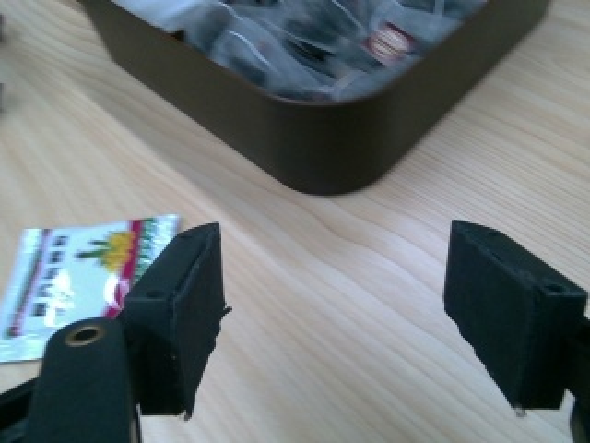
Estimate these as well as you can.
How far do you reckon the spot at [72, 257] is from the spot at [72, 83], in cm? They're about 15 cm apart.
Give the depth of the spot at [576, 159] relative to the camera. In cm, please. Maybe 21 cm.
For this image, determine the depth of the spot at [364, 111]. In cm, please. The camera is 16 cm from the spot at [364, 111].
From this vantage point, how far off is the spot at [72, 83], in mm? Maybe 287 mm.
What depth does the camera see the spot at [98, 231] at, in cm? Looks like 21 cm.
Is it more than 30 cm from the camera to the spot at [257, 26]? No.
